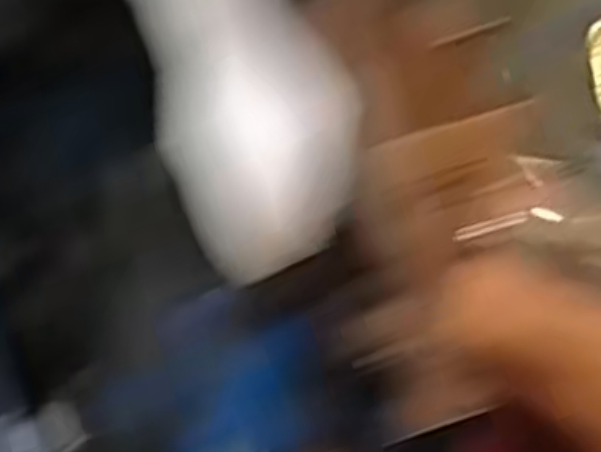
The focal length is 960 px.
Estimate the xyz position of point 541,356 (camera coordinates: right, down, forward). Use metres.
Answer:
(0.572, 0.325, 2.479)

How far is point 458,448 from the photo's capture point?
1.289 meters

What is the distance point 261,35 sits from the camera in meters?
0.523

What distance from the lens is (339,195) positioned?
474mm

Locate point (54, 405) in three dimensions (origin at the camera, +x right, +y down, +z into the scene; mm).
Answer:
(-234, 171, 885)

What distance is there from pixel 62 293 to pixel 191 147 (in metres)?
0.466

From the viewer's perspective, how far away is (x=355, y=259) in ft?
4.227

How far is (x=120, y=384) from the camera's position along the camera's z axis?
89.3 centimetres

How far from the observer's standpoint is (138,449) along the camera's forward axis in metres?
0.878

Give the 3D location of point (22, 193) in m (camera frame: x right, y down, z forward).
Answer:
(-0.263, -0.033, 0.892)

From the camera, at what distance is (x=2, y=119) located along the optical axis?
882 millimetres

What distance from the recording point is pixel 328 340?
1.252 meters

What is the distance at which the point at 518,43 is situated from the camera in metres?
1.704
